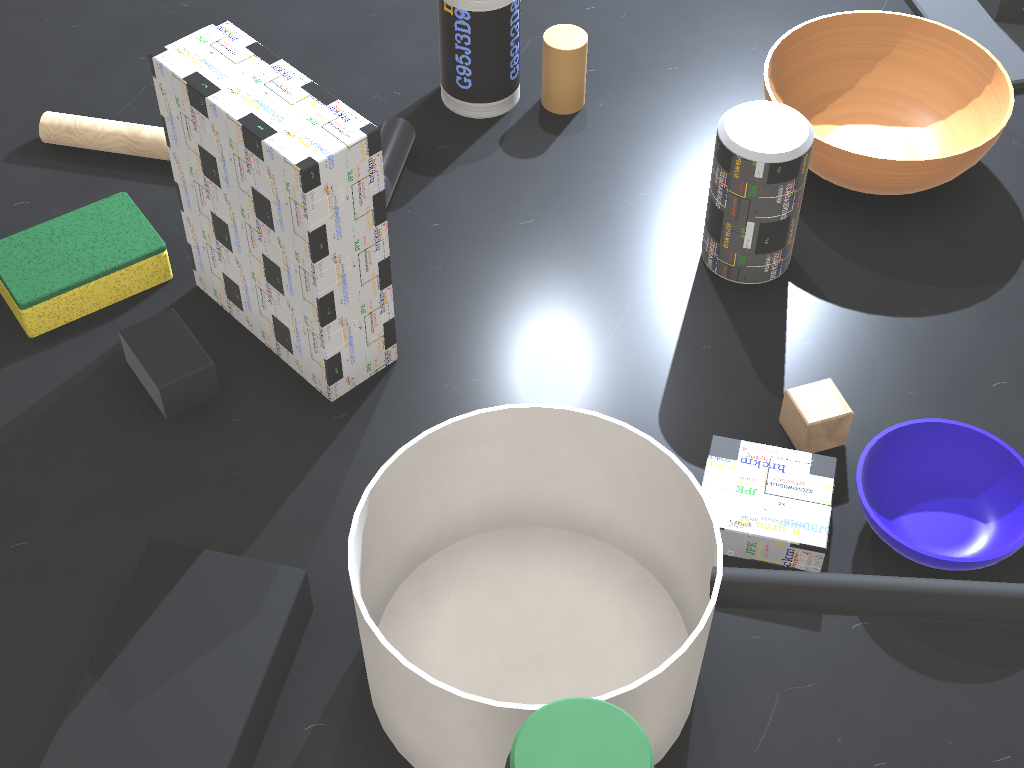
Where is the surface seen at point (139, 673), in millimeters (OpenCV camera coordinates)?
(-206, 160, 830)

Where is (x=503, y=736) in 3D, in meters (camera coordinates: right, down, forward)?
(-0.004, 0.178, 0.759)

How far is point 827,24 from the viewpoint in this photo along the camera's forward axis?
1.206m

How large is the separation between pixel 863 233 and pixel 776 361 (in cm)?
15.6

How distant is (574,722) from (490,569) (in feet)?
0.764

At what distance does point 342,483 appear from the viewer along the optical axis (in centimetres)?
97.5

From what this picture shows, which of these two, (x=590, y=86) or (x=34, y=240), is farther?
(x=590, y=86)

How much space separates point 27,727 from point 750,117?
60.8 centimetres

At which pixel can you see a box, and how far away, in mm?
(770, 501), 934 mm

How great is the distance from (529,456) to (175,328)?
0.281 meters

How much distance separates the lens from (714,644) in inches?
35.22

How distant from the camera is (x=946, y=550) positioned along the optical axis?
3.072 ft

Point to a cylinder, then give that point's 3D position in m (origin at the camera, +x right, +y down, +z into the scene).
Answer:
(564,68), at (0.042, -0.251, 1.198)

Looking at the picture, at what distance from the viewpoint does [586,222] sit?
3.756ft

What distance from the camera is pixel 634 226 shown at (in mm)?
1142

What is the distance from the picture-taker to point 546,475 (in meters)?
0.910

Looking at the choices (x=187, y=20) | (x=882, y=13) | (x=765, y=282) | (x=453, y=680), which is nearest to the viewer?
(x=453, y=680)

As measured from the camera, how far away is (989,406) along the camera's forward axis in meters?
1.022

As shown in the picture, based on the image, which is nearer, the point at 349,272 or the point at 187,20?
the point at 349,272
